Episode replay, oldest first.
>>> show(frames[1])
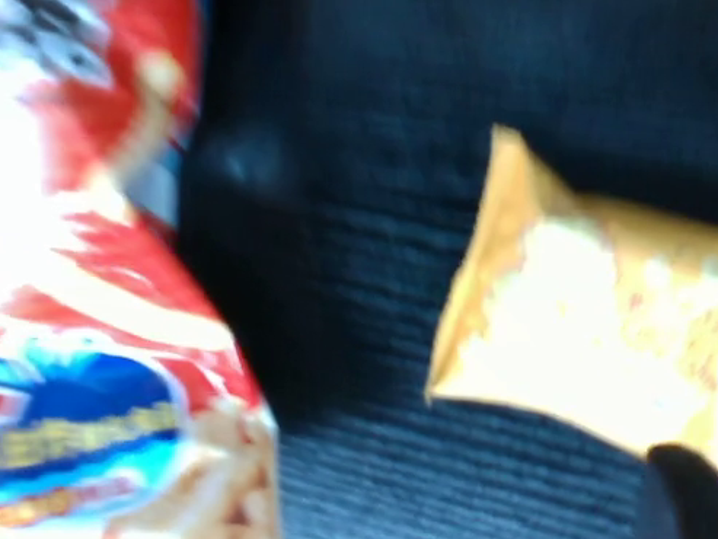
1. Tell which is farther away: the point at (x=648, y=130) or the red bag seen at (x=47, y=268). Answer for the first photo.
The point at (x=648, y=130)
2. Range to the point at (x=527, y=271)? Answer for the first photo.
20.5cm
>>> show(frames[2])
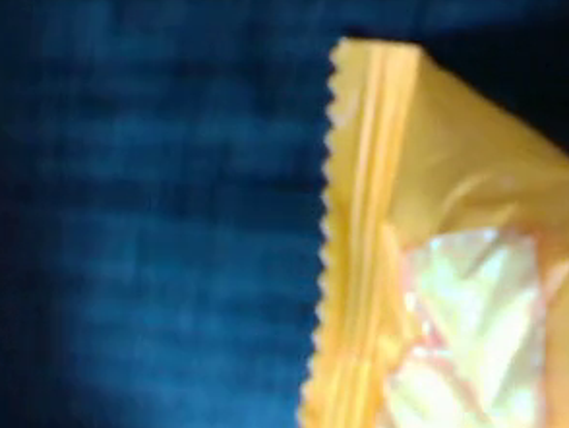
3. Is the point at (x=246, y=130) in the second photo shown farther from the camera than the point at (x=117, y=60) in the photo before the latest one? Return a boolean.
False
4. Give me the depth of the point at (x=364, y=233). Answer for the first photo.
25.0cm
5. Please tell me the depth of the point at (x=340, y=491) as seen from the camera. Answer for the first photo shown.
25.6cm
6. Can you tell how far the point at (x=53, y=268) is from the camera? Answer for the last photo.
15.3cm
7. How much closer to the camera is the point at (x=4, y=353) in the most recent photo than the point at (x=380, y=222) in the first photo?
9.2cm
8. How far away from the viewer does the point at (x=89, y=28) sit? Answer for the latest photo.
14.5cm
